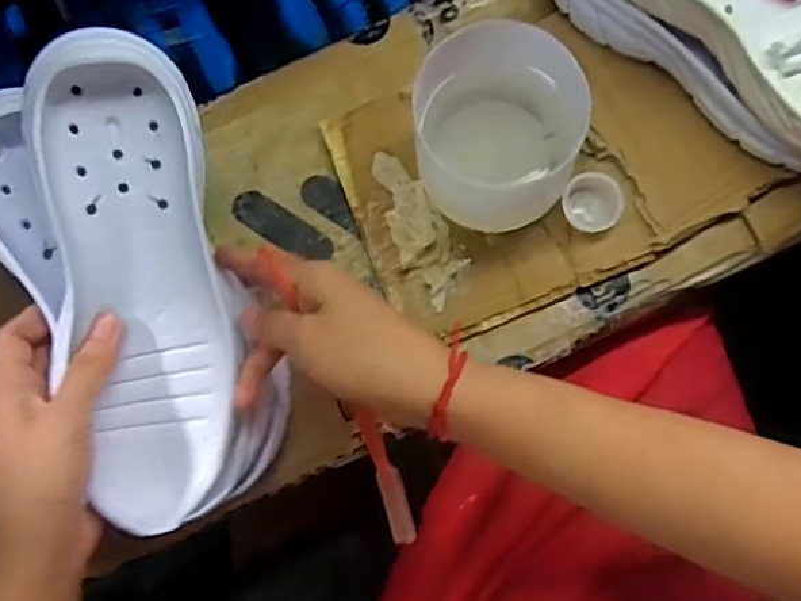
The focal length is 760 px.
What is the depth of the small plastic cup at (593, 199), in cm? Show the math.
Edges: (561, 202), (625, 202)
Actual span ~ 3.9 cm
Apparent span = 625 - 561 = 64 px
Distance = focal length * actual span / apparent span = 760 * 3.9 / 64 = 46.3 cm
